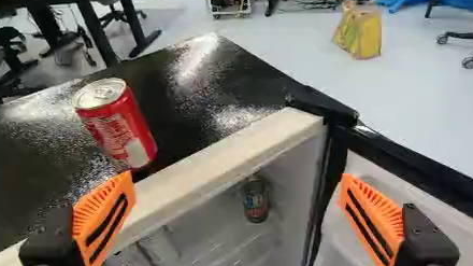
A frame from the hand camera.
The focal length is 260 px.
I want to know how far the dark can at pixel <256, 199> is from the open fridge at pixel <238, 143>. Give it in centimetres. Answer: 31.1 cm
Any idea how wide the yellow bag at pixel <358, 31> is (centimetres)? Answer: 35.4 cm
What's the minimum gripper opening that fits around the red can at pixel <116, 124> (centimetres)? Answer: 5.3 cm
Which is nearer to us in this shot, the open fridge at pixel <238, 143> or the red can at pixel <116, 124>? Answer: the red can
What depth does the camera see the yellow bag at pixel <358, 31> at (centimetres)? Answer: 193.4 cm
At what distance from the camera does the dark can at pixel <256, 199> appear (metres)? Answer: 0.603 m
